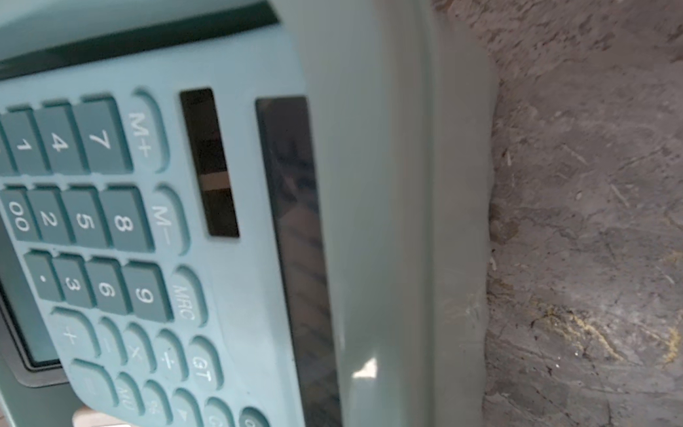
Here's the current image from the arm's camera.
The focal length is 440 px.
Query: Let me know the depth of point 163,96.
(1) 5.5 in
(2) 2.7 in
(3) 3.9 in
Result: 3
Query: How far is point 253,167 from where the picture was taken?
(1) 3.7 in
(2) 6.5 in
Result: 1
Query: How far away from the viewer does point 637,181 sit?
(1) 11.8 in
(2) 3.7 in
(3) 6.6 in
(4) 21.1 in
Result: 3
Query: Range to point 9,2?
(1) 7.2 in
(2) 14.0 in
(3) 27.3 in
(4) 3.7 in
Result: 4
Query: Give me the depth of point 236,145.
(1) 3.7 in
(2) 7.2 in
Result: 1
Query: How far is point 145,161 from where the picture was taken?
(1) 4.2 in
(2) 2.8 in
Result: 1
